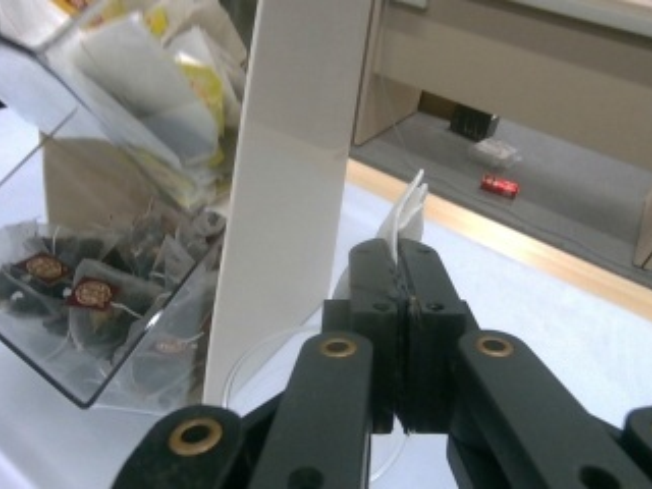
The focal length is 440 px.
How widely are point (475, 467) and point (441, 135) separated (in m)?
2.117

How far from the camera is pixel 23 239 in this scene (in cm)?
23.3

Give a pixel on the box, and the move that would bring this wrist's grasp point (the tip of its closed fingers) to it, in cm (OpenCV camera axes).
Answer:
(90, 235), offset (-15.0, -1.2, 15.1)

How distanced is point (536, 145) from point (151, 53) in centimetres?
224.2

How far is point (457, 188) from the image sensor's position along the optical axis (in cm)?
170.4

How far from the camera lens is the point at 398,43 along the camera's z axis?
5.078ft

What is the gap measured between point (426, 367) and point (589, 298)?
0.340 meters

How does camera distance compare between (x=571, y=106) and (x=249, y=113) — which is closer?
(x=249, y=113)

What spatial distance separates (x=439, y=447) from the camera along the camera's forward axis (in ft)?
0.817

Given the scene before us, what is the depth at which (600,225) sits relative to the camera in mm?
1612

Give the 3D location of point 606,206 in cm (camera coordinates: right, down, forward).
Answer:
(112.7, -15.2, 171.7)

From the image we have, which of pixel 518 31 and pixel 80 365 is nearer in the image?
pixel 80 365

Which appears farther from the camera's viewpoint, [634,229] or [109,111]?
[634,229]

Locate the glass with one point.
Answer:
(267, 357)

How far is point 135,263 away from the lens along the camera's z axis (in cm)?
26.3

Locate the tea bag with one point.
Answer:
(406,219)

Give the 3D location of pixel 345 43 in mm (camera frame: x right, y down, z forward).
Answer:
(9, -91, 200)

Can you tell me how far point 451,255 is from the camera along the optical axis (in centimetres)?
37.9

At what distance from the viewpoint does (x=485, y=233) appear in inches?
17.28

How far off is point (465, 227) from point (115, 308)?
331 millimetres
